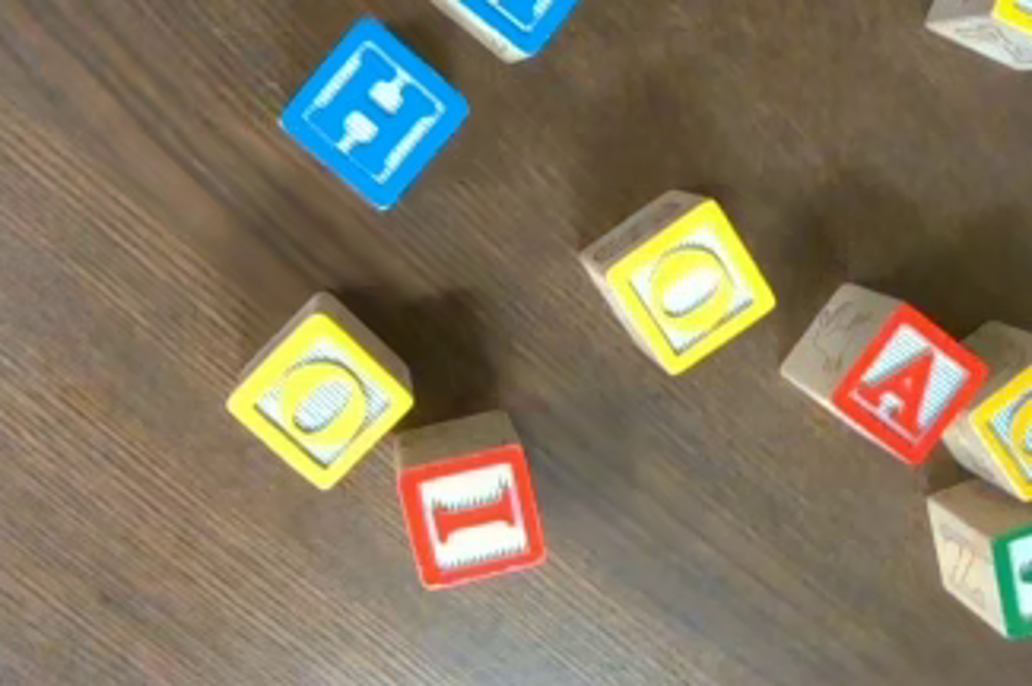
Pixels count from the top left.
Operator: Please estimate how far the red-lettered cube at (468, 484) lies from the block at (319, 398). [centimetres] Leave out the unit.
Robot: 3.9
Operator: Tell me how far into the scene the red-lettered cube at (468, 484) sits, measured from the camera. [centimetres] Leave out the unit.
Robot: 23.6
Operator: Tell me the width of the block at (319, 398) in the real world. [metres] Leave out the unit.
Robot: 0.033
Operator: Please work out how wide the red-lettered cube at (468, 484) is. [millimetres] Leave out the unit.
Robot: 30
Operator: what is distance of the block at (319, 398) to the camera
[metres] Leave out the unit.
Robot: 0.229
